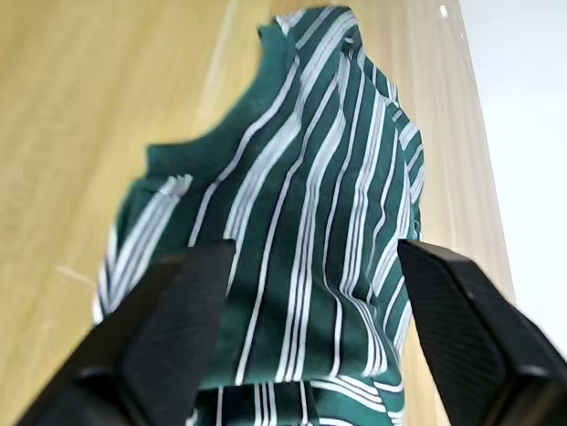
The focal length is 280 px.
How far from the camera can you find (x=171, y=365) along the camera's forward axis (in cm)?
6.5

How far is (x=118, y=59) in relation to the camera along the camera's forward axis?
146 mm

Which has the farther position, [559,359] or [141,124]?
[141,124]

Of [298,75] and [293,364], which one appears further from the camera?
[298,75]

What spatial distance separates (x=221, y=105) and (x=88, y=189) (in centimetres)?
9.7

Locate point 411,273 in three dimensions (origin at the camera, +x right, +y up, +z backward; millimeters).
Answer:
(42, -20, -88)

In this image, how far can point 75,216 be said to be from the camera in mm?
117

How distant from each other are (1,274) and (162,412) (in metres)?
0.083

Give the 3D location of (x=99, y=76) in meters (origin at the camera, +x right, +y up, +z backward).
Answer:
(-0.088, 0.065, -0.138)

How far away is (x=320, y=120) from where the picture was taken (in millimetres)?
235

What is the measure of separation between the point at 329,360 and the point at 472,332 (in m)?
0.097

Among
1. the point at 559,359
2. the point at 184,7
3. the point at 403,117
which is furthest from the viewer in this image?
the point at 403,117

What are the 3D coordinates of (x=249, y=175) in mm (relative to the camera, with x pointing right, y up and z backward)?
(-21, 23, -173)

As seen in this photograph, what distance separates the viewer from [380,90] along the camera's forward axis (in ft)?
1.036

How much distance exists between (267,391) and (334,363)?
37mm

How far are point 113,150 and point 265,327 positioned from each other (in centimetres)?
11.2

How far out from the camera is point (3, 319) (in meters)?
0.093

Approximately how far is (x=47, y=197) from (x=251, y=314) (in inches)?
3.91

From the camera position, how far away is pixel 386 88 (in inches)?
12.75

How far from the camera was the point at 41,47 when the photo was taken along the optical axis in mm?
124

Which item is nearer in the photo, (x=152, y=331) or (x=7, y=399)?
(x=152, y=331)

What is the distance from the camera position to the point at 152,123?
0.494 ft

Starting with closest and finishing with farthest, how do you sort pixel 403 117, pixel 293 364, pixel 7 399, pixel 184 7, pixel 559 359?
pixel 559 359 < pixel 7 399 < pixel 293 364 < pixel 184 7 < pixel 403 117
